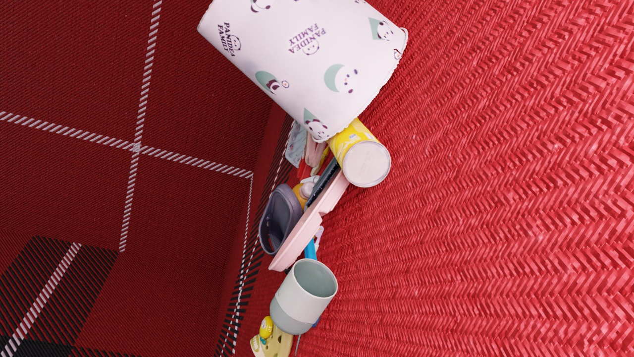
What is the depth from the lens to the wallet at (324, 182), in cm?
81.3
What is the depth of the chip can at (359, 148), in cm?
72.4
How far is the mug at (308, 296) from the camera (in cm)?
76.3
